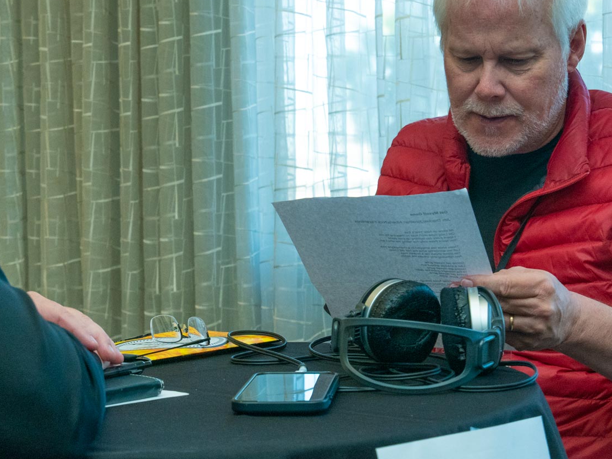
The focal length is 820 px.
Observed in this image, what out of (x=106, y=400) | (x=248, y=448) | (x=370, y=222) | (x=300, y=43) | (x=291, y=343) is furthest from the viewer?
(x=300, y=43)

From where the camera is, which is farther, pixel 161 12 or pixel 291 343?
pixel 161 12

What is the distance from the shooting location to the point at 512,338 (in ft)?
3.61

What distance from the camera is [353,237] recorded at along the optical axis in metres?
1.08

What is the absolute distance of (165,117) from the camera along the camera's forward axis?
231 centimetres

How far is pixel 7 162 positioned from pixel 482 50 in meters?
1.70

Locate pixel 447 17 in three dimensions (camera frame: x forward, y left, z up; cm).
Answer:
(143, -24, 36)

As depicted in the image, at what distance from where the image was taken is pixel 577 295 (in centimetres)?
113

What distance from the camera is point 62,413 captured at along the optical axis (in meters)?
0.67

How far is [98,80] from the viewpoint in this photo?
2395mm

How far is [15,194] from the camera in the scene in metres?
2.55

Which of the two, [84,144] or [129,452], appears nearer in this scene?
[129,452]

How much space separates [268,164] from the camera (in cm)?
230

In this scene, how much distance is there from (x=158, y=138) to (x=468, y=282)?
147cm

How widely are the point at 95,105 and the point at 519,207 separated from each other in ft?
4.82

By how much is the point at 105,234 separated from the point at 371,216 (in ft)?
5.11

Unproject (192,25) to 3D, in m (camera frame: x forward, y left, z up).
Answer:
(2.28, 0.32, 0.58)

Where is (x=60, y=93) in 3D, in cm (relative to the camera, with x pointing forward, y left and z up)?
(248, 76, 42)

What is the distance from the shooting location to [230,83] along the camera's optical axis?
2.30 metres

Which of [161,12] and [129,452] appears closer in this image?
[129,452]

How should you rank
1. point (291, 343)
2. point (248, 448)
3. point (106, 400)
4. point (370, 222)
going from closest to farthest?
1. point (248, 448)
2. point (106, 400)
3. point (370, 222)
4. point (291, 343)

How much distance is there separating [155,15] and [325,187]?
2.37ft

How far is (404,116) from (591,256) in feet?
2.93
